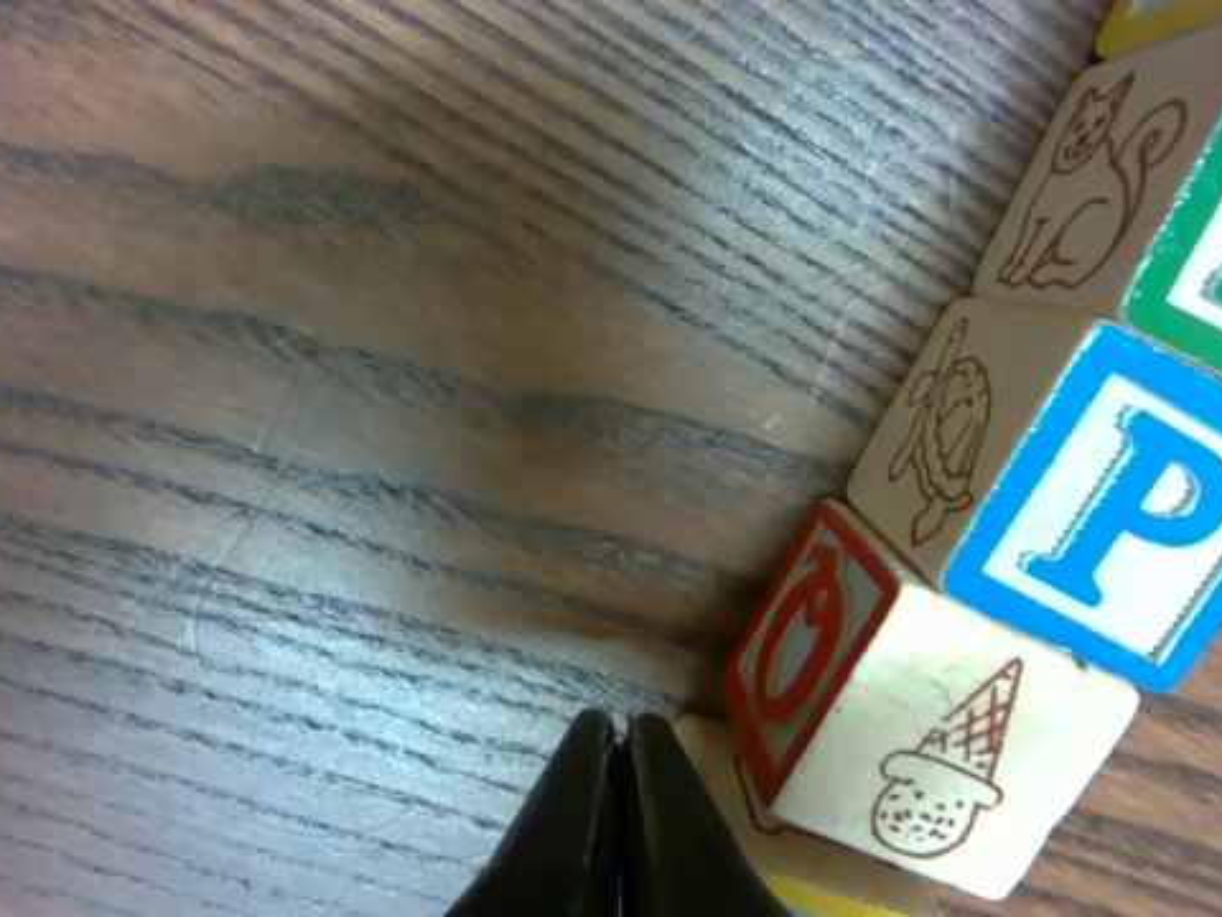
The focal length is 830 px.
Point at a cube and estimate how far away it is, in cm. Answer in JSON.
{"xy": [1085, 485], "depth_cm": 7.9}
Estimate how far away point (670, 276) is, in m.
0.10
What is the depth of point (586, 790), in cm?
7.3
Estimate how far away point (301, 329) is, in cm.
10.2
